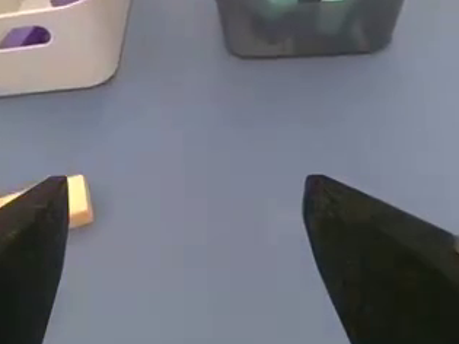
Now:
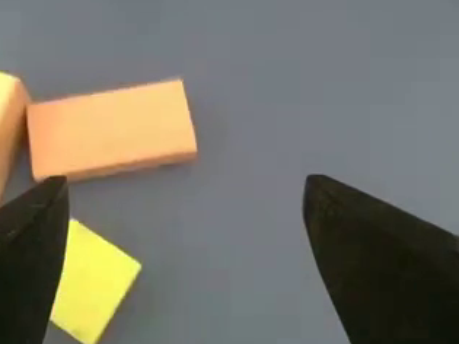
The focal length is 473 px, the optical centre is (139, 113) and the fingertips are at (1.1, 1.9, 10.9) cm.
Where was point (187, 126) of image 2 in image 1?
[83, 197]
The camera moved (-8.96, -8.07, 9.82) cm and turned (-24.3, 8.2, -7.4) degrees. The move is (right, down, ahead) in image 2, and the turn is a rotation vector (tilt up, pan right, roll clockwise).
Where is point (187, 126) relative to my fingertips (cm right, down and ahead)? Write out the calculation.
Same point in image 1: (83, 197)
Lens distortion: small
Without the rotation = (83, 197) rotated by (24.3, -8.2, 7.4) degrees = (13, -20)
Disparity in x = 13 - 187 = -174 px
Pixels from centre = 13 - 139 = -126 px
Depth = (focal length · move right - pixels from centre · move ahead) / disparity = (473 · (-8.96) - (-126) · 9.82) / (-174) = (-4238.08 - (-1237.32)) / (-174) = -3000.76 / (-174) = 17.2 cm
Right of the camera = (x - centre x) · depth / focal length = (187 - 139) · 17.2 / 473 = 1.7 cm
Down from the camera = (y - centre y) · depth / focal length = (126 - 113) · 17.2 / 473 = 0.5 cm
Offset = (right, down, depth) - fingertips = (1.7, 0.5, 17.2) - (1.1, 1.9, 10.9) = (0.6, -1.4, 6.3) cm
Is that point where the fingertips would close? no
